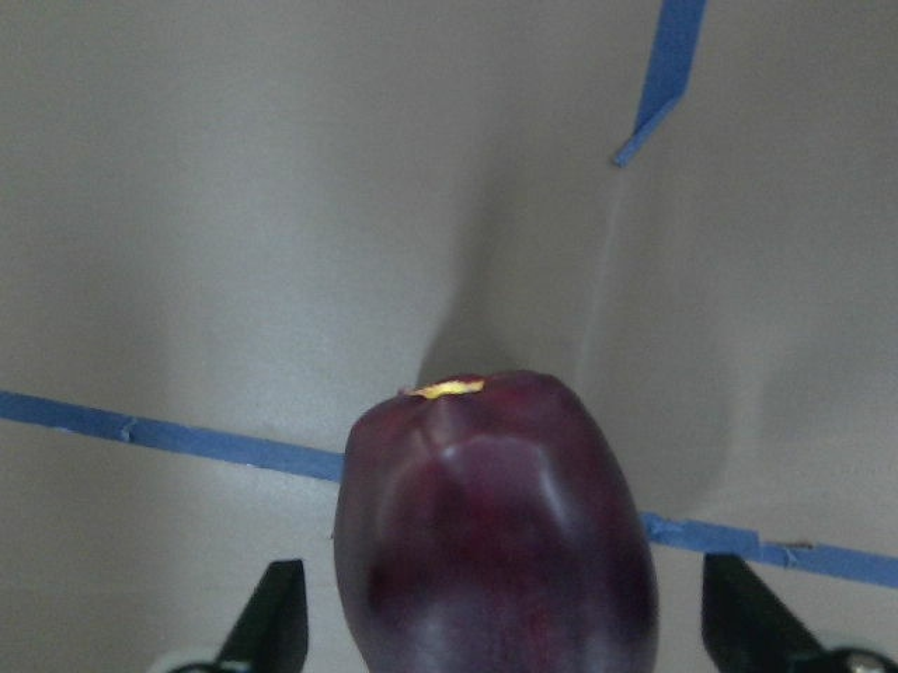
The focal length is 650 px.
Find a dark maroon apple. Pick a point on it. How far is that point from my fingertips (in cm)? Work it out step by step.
Where the fingertips would meet: pixel (499, 571), depth ≈ 16.0 cm
Dark maroon apple: pixel (491, 547), depth ≈ 12.4 cm
Forward = object depth - fingertip depth = 12.4 - 16.0 = -3.6 cm
Right of the fingertips ≈ -0.4 cm
Down from the fingertips ≈ -1.8 cm
Straight-line distance = sqrt(forward^2 + right^2 + down^2) = sqrt((-3.6)^2 + (-0.4)^2 + (-1.8)^2) = 4.0 cm
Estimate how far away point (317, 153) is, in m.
0.171
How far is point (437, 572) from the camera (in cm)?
12.6
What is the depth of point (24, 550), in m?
0.224
